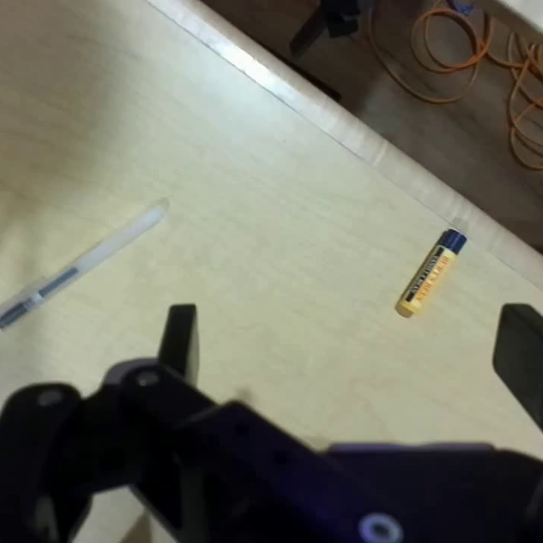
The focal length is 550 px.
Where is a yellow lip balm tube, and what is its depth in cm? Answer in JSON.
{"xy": [431, 273], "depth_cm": 41.1}
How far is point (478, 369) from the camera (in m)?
0.437
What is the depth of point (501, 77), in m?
1.242
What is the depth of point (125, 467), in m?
0.116
